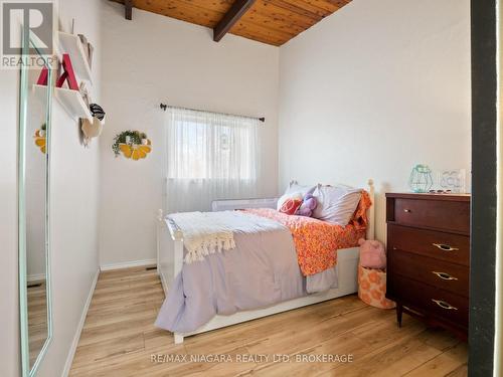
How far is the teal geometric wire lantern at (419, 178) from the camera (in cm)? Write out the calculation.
Edge pixels: (421, 163), (421, 192)
True size: about 25.3 cm
Apparent size = 192 - 163 = 29 px
Focal length: about 250 px
Distance from the camera = focal length * true size / apparent size = 250 * 25.3 / 29 = 218.1 cm
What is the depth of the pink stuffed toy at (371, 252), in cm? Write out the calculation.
Edge pixels: (372, 239), (372, 269)
True size: about 27.4 cm
Apparent size = 269 - 239 = 30 px
Distance from the camera = focal length * true size / apparent size = 250 * 27.4 / 30 = 228.3 cm
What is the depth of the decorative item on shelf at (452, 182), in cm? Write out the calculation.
Edge pixels: (439, 180), (466, 180)
True size: about 21.4 cm
Apparent size = 466 - 439 = 27 px
Distance from the camera = focal length * true size / apparent size = 250 * 21.4 / 27 = 198.1 cm
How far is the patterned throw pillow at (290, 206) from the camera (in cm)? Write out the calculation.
Edge pixels: (281, 205), (300, 205)
True size: about 22.5 cm
Apparent size = 300 - 281 = 19 px
Distance from the camera = focal length * true size / apparent size = 250 * 22.5 / 19 = 296.1 cm
